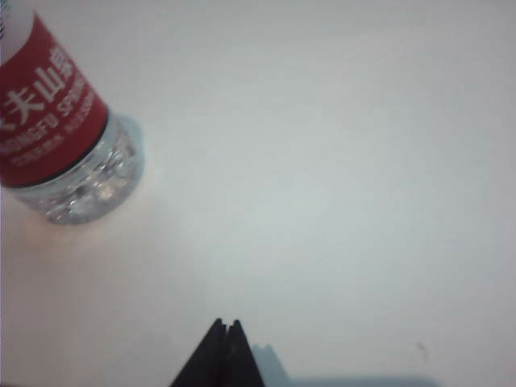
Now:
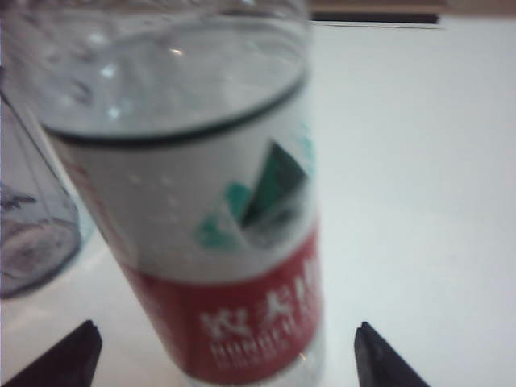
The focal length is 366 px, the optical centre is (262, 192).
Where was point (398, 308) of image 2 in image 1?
[208, 134]
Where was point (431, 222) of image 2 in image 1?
[236, 67]
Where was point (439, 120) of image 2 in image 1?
out of view
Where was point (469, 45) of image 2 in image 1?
out of view
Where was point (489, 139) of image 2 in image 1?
out of view
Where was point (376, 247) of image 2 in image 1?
[194, 99]
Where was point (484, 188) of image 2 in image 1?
[277, 27]
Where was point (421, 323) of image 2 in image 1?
[223, 139]
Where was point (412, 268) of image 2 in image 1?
[219, 104]
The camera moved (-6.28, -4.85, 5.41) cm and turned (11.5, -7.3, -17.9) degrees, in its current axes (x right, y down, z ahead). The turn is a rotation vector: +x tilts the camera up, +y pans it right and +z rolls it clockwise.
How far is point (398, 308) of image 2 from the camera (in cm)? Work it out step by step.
Match in image 1: (208, 134)
Lens distortion: small
Without the rotation = (208, 134) rotated by (-11.5, 7.3, 17.9) degrees = (264, 201)
Shift in x = 264 - 398 = -134 px
Pixels from centre = 264 - 262 = 2 px
Depth = (focal length * move right - pixels from centre * move ahead) / shift = (366 * (-6.28) - 2 * 5.41) / (-134) = (-2298.48 - 10.82) / (-134) = -2309.3 / (-134) = 17.2 cm
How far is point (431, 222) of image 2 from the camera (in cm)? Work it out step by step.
Match in image 1: (236, 67)
Lens distortion: small
Without the rotation = (236, 67) rotated by (-11.5, 7.3, 17.9) degrees = (309, 149)
Shift in x = 309 - 431 = -122 px
Pixels from centre = 309 - 262 = 47 px
Depth = (focal length * move right - pixels from centre * move ahead) / shift = (366 * (-6.28) - 47 * 5.41) / (-122) = (-2298.48 - 254.27) / (-122) = -2552.75 / (-122) = 20.9 cm
